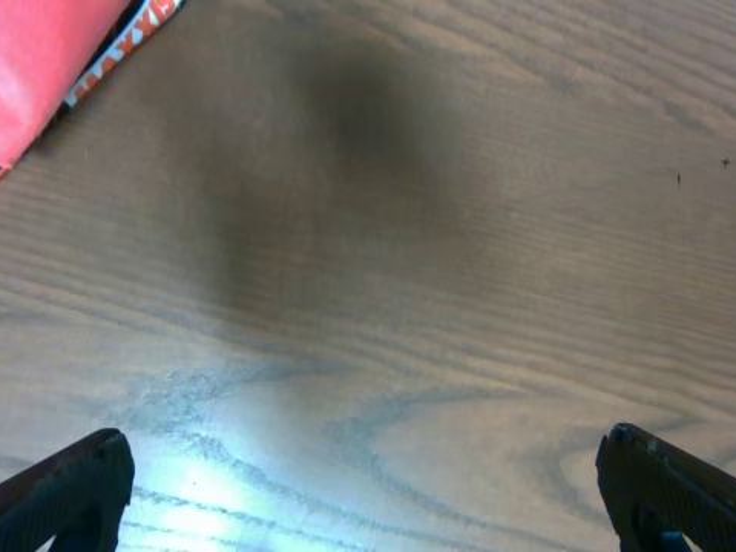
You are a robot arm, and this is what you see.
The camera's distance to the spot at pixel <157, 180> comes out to 9.9 inches.
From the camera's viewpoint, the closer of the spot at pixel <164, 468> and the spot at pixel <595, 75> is the spot at pixel <164, 468>.
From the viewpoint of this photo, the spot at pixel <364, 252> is 10.6 inches away.
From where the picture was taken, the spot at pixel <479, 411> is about 10.7 inches away.
